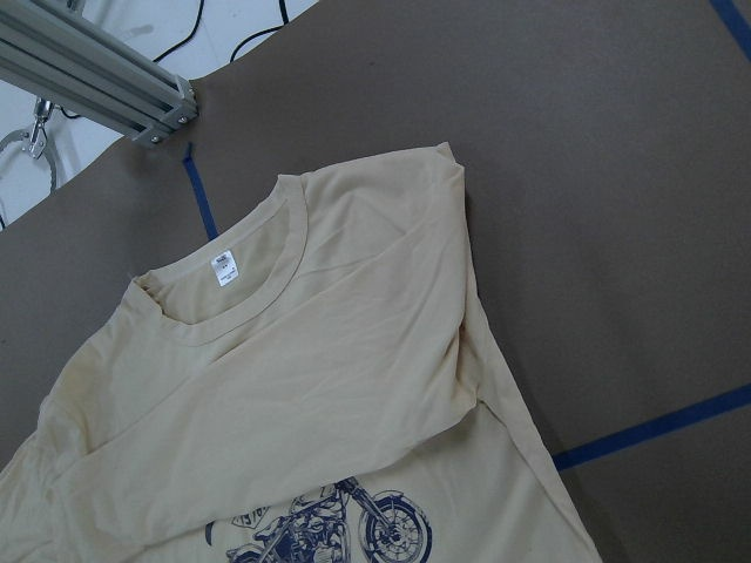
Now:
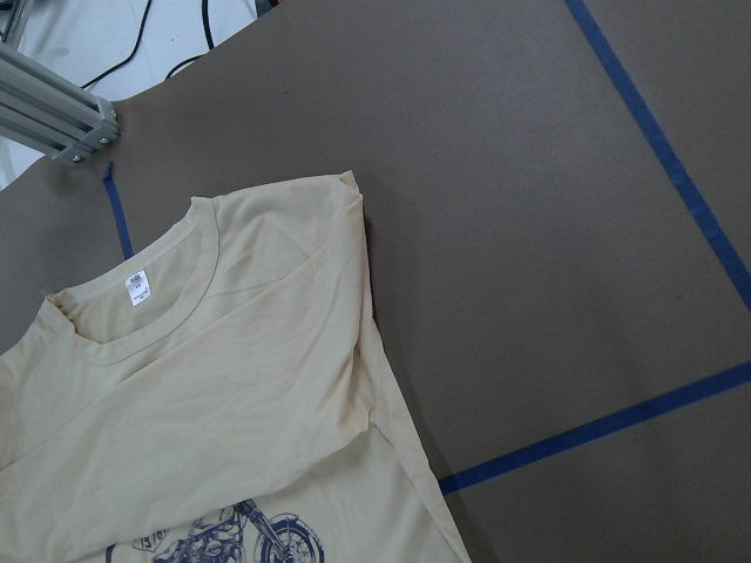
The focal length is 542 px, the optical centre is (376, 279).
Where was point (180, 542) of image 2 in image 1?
[281, 519]
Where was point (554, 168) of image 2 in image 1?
[670, 132]
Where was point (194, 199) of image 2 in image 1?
[280, 177]
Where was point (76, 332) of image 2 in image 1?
[163, 313]
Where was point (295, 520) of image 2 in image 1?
[399, 496]
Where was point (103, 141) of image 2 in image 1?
[182, 121]
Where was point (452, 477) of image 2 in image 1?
[566, 453]
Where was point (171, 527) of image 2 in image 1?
[272, 504]
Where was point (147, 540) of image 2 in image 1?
[247, 517]
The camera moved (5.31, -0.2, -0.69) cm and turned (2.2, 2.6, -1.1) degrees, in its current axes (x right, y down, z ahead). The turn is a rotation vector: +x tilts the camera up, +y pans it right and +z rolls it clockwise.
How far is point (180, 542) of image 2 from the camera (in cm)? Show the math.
In image 1: (281, 519)
Lens distortion: small
Corrected for the turn = (281, 519) rotated by (-2.2, -2.6, 1.1) degrees = (249, 545)
Disparity in x = 249 - 180 = 69 px
Pixels from centre = 249 - 376 = -127 px
Depth = (focal length × move right - pixels from centre × move ahead) / disparity = (542 × 5.31 - (-127) × (-0.69)) / 69 = (2878.02 - 87.63) / 69 = 2790.39 / 69 = 40.4 cm
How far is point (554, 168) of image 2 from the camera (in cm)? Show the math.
In image 1: (670, 132)
Lens distortion: small
Corrected for the turn = (670, 132) rotated by (-2.2, -2.6, 1.1) degrees = (639, 162)
Disparity in x = 639 - 554 = 85 px
Pixels from centre = 639 - 376 = 263 px
Depth = (focal length × move right - pixels from centre × move ahead) / disparity = (542 × 5.31 - 263 × (-0.69)) / 85 = (2878.02 - (-181.47)) / 85 = 3059.49 / 85 = 36.0 cm
